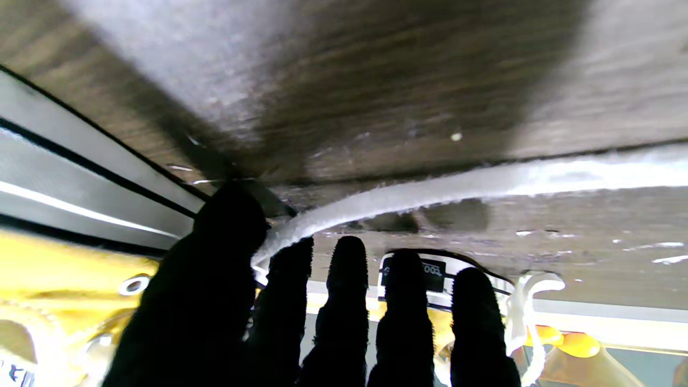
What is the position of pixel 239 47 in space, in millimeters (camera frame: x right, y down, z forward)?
(-16, -27, 49)

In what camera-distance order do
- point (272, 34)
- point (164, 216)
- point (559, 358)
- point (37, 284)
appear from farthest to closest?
1. point (559, 358)
2. point (164, 216)
3. point (37, 284)
4. point (272, 34)

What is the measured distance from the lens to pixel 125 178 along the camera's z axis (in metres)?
0.085

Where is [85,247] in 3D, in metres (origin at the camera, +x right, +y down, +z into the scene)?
(-0.063, 0.010, 0.074)

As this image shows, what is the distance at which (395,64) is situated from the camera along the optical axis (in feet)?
0.159

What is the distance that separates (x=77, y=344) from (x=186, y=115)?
74mm

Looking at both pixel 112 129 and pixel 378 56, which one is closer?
pixel 378 56

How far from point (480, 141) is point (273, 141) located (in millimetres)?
49

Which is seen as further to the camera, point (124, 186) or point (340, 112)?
point (124, 186)

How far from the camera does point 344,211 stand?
99mm

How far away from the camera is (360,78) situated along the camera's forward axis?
0.171ft

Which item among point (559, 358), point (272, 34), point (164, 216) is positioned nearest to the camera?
point (272, 34)

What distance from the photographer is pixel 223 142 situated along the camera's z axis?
79 millimetres

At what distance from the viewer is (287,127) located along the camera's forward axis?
6.9cm

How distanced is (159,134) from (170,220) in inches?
1.32

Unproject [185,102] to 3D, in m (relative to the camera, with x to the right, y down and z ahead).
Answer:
(-0.033, -0.023, 0.064)

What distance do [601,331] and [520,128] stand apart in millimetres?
451

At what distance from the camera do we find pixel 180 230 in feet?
0.341

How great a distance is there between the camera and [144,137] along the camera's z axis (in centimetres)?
8.1

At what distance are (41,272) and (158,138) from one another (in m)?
0.042

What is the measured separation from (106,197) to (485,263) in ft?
0.644

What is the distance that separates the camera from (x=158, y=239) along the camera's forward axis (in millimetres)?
94
